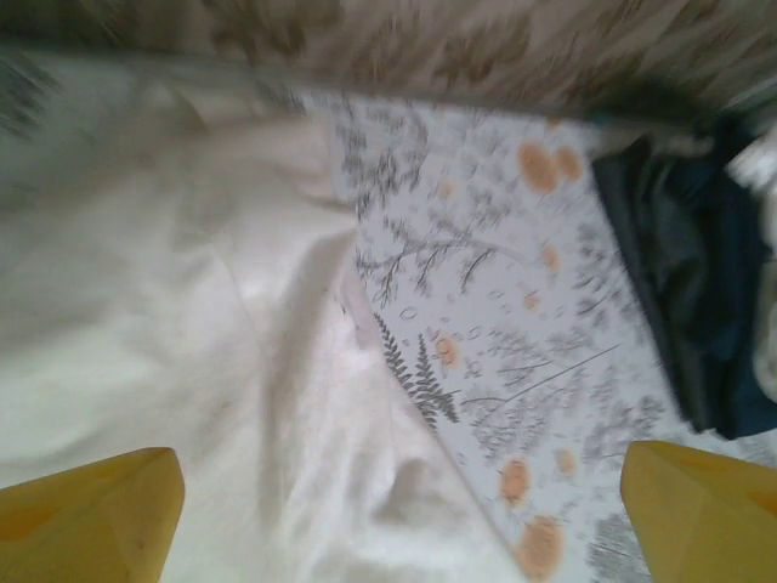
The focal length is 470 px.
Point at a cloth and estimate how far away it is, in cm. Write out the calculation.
Location: (684, 219)
Endpoints: (673, 157), (742, 434)
Apparent size = sqrt((742 - 673)**2 + (434 - 157)**2) = 285 px
Actual size ~ 20.7 cm
Depth = focal length * actual size / apparent size = 470 * 20.7 / 285 = 34.1 cm
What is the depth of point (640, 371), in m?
0.349
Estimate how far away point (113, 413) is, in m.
0.165
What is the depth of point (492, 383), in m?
0.265
